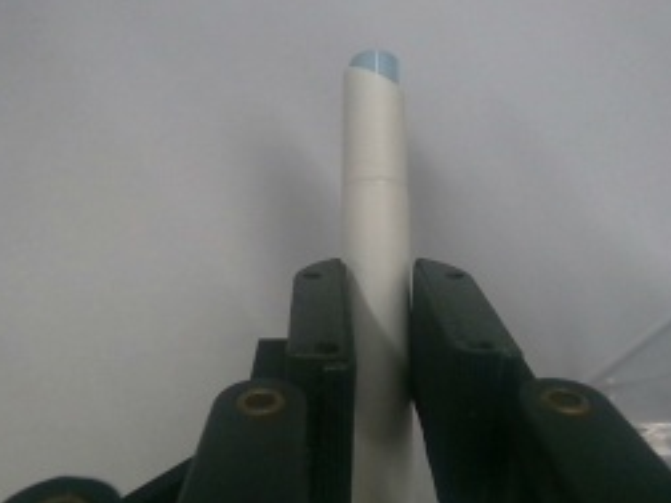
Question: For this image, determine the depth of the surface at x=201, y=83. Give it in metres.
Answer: 0.152 metres

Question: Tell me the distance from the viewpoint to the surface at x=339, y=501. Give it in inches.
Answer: 2.9 inches

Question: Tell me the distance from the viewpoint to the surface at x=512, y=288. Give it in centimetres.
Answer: 14.2 centimetres

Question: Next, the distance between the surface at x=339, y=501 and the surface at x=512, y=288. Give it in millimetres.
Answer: 83 millimetres

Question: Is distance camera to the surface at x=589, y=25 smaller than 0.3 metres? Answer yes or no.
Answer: yes

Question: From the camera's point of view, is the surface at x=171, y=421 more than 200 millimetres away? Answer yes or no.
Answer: no

